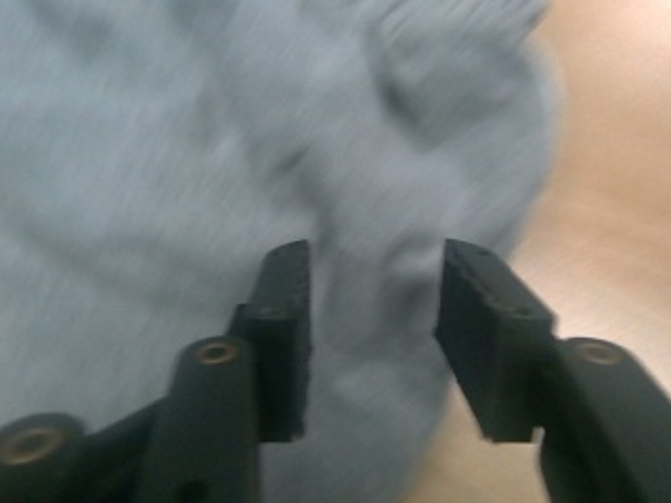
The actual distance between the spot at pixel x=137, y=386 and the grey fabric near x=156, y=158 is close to 7.5 centimeters.
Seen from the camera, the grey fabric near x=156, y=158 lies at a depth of 15.5 centimeters.
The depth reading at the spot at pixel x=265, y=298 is 8.2 centimeters.
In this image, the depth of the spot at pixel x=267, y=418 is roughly 7.8 centimeters.
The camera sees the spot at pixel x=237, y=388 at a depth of 6.4 centimeters.
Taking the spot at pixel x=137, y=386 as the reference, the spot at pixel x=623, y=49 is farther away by 3.6 centimeters.
